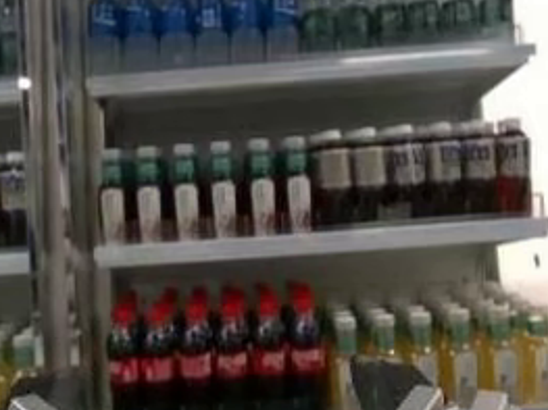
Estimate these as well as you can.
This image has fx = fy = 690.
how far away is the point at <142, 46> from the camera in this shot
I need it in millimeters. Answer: about 1397 mm
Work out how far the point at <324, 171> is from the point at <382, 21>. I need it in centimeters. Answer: about 32.8 cm
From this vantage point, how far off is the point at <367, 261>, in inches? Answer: about 65.5 in
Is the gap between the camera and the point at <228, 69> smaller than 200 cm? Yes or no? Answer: yes
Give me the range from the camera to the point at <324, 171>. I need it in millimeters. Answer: about 1366 mm
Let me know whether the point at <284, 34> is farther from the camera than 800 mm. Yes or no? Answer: yes
